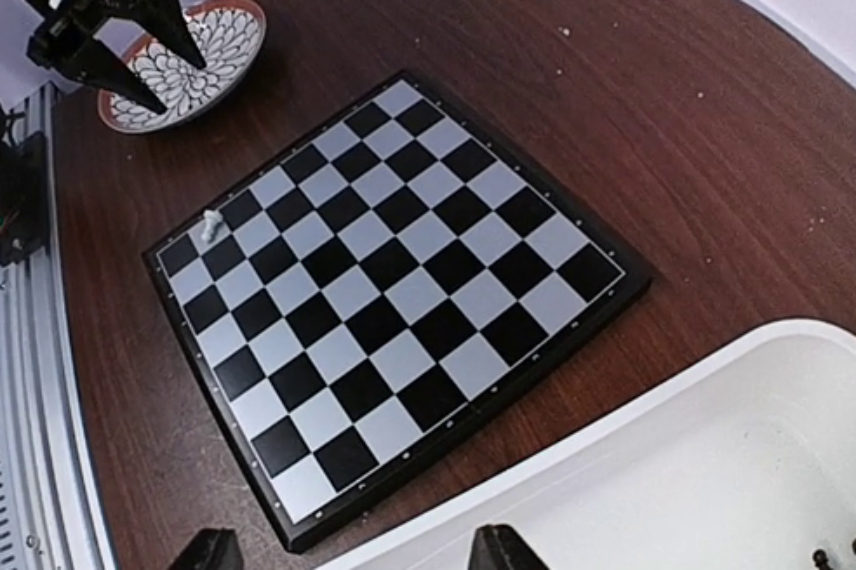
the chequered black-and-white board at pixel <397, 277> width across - 28.0 cm
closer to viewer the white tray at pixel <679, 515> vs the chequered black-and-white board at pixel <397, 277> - The white tray
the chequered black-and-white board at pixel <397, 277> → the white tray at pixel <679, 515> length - 23.6 cm
